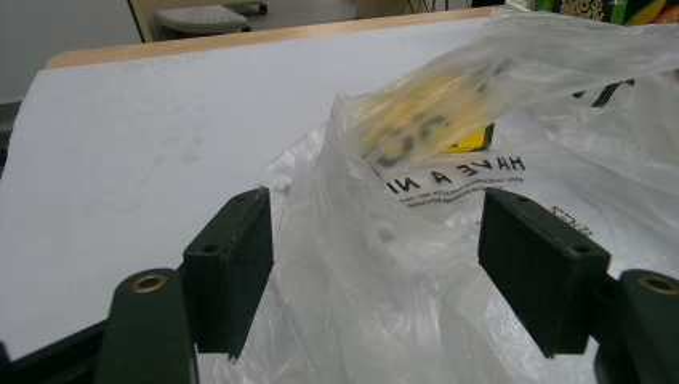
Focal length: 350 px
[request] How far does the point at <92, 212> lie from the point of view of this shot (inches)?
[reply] 8.7 inches
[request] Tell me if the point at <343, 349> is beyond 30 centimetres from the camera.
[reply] no
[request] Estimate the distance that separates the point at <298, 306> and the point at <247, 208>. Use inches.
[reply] 4.1 inches
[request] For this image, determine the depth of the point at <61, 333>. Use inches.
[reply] 6.6 inches
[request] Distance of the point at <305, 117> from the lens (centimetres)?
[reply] 30.8 centimetres
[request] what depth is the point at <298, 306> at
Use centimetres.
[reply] 17.3 centimetres
